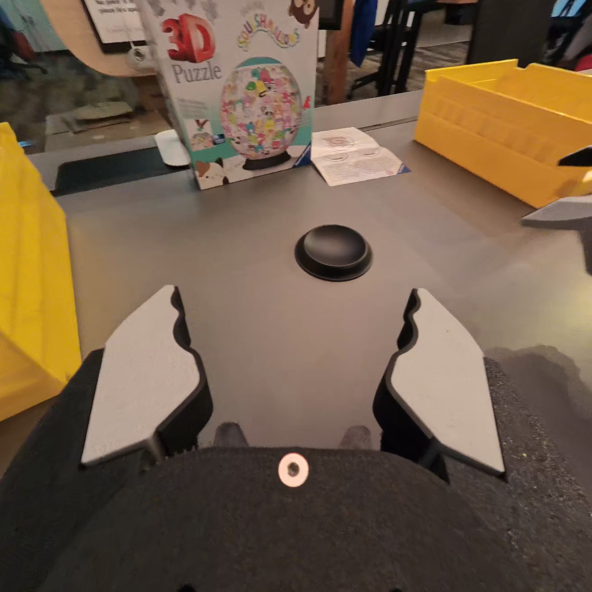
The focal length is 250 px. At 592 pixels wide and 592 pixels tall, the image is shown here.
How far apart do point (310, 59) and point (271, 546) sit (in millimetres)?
448

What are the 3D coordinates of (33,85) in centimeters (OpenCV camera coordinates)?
(-349.9, -280.1, 330.6)

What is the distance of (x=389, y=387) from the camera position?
7.1 centimetres

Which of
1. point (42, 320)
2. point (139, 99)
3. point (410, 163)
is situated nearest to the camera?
point (42, 320)

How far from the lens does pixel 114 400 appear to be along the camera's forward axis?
0.07m

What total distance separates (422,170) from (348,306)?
32.1cm

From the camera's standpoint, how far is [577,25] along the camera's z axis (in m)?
2.72

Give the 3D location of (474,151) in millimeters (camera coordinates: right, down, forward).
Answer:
(281, -227, 390)

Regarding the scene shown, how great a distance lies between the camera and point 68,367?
0.606 ft

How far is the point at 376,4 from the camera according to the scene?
2.18 metres

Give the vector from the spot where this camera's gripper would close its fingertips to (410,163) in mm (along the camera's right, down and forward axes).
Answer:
(199, -220, 285)

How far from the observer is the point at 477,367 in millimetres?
78

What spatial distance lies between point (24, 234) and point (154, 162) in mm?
298

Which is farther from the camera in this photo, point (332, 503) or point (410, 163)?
point (410, 163)

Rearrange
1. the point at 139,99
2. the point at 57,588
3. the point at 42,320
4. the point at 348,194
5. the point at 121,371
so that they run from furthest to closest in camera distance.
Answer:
1. the point at 139,99
2. the point at 348,194
3. the point at 42,320
4. the point at 121,371
5. the point at 57,588

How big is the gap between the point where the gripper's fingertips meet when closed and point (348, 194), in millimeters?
280

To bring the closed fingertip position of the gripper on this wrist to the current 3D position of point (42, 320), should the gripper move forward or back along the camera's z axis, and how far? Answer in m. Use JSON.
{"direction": "forward", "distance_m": 0.032}

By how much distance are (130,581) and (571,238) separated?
1.553ft

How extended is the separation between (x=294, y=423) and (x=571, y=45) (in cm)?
527.6

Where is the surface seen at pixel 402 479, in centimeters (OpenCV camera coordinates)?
(2.1, 3.6, 4.8)

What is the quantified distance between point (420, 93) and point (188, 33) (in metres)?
0.68

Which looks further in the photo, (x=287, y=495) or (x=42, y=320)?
(x=42, y=320)

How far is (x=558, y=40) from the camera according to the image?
3097mm

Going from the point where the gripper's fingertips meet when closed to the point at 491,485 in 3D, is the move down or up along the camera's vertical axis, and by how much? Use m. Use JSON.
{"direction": "down", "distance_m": 0.048}

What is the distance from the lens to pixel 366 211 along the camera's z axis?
0.34m

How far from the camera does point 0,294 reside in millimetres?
143

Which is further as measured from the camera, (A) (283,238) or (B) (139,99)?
(B) (139,99)
